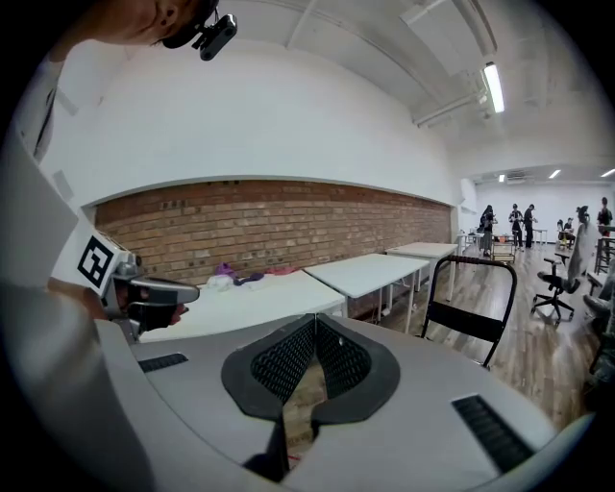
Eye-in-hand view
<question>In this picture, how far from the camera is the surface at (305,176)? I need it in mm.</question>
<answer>roughly 955 millimeters</answer>
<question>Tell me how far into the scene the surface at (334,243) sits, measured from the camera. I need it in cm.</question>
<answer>roughly 124.8 centimeters</answer>
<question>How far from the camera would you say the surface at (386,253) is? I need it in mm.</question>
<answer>roughly 1516 millimeters</answer>
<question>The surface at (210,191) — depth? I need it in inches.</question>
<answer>roughly 32.2 inches</answer>
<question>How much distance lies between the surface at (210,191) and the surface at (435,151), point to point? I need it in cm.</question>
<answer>roughly 356.9 centimeters</answer>
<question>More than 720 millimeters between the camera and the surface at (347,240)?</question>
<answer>yes</answer>
